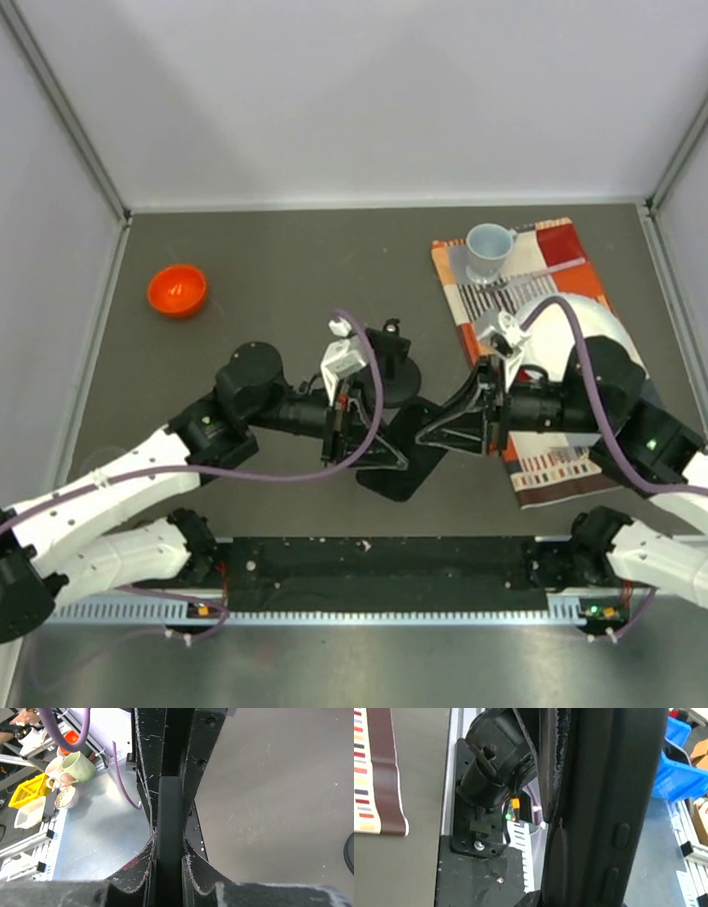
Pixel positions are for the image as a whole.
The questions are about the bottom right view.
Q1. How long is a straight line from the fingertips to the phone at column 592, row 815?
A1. 0.07 m

